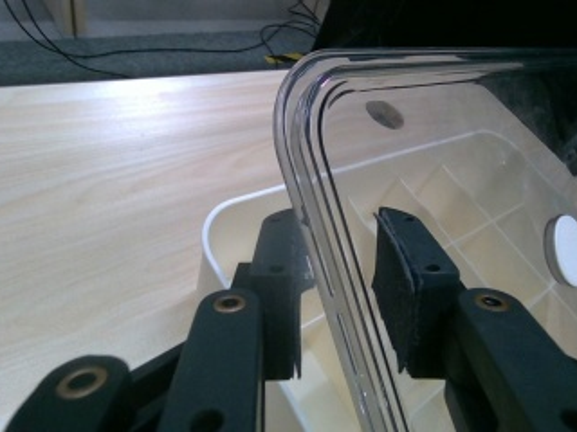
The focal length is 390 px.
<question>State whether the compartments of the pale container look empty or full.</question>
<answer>They look empty.</answer>
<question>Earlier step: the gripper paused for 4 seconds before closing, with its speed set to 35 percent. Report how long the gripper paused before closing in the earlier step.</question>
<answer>4 seconds</answer>
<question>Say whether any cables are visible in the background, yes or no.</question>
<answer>Yes, there are.</answer>
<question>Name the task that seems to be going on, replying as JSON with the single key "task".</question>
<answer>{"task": "moving a clear plastic lid on or off a compartmented container"}</answer>
<question>Let me know the depth of the tray at pixel column 226, row 231. [centimeters] Just the number.</question>
<answer>20.7</answer>
